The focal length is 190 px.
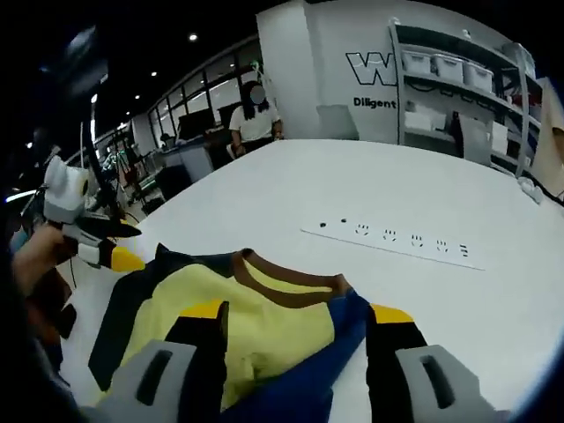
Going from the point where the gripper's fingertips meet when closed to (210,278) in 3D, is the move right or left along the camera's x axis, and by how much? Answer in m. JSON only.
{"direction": "left", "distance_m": 0.107}

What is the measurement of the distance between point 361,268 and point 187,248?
0.276 metres

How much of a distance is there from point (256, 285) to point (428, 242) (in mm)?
243

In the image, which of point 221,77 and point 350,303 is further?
point 221,77

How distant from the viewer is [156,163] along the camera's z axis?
359.9cm

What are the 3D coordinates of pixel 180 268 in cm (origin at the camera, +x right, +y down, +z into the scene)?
(-15.0, 6.4, 21.1)

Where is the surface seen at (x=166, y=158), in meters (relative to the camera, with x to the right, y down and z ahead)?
(-1.774, -0.884, 2.089)

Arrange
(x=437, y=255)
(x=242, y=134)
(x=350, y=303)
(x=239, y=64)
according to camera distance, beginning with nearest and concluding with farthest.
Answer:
(x=350, y=303) < (x=437, y=255) < (x=242, y=134) < (x=239, y=64)

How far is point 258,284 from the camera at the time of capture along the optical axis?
0.203 meters

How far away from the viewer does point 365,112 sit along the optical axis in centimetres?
190.4

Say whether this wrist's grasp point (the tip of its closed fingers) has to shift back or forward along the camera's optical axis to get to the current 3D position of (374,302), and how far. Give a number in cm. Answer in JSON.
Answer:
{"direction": "forward", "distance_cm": 4.0}

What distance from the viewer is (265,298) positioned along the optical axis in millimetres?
186

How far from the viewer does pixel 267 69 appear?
71.10 inches

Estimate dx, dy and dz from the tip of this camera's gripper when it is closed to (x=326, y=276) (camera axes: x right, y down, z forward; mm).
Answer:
(27, 7, 73)

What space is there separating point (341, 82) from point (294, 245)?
241.3cm

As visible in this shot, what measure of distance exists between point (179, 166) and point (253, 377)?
2524 millimetres

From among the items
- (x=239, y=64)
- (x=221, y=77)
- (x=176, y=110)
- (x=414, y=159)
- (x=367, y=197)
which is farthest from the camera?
(x=176, y=110)

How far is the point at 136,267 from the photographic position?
0.227m

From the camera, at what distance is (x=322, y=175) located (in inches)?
17.44

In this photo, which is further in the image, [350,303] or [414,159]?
[414,159]

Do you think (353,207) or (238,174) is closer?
(353,207)

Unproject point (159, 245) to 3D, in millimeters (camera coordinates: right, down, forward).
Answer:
(-224, 42, 255)

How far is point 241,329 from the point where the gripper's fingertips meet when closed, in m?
0.086

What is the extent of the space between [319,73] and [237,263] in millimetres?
2408

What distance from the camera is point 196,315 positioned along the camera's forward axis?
8.1 cm

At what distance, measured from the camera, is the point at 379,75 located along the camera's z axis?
5.034ft

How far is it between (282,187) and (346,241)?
0.222 metres
